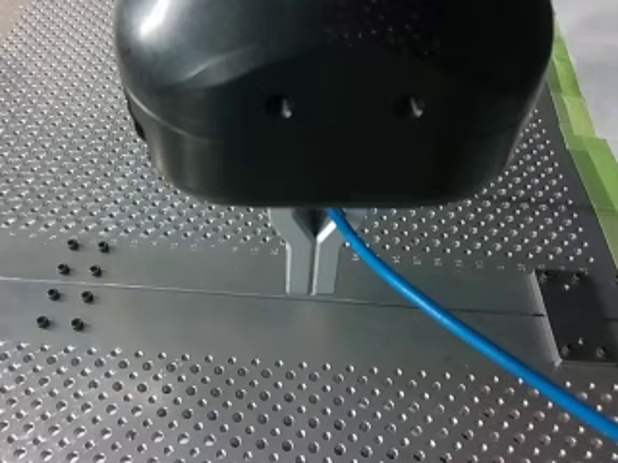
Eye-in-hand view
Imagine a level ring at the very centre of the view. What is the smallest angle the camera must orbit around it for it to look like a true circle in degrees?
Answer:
43
